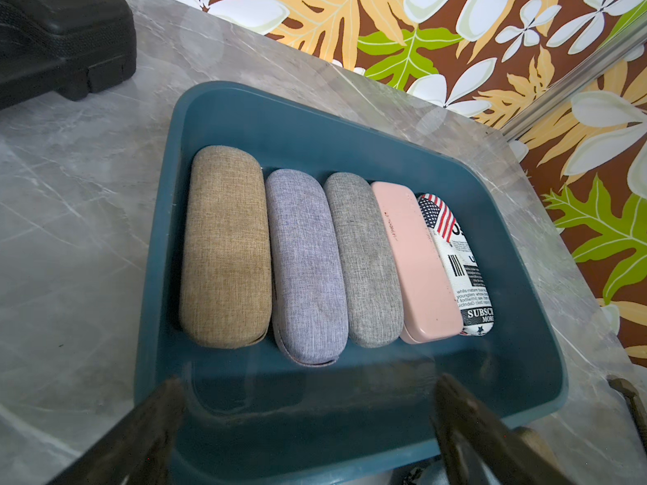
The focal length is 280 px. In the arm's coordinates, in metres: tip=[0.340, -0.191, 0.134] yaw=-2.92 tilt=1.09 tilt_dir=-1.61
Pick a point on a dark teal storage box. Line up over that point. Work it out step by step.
Dark teal storage box: pixel (281, 422)
Going straight down, the gripper lands at: (230, 407)
Error right in the image ~ 0.036 m
Error up in the image ~ -0.008 m
Image right, in the arm's axes = (cos(yaw), sin(yaw)) = (cos(-2.92), sin(-2.92)) = (-0.976, -0.220)
Image up, in the arm's axes = (-sin(yaw), cos(yaw)) = (0.220, -0.976)
Move = error right * image right + error up * image up = 0.036 * (-0.976, -0.220) + (-0.008) * (0.220, -0.976) = (-0.037, 0.000) m
Goal = tip + move = (0.340, -0.191) + (-0.037, 0.000) = (0.303, -0.191) m
Distance to move = sqrt((-0.037)**2 + 0.000**2) = 0.037 m
Lined up before the move (within 0.02 m)? 0.037 >= 0.02, so no
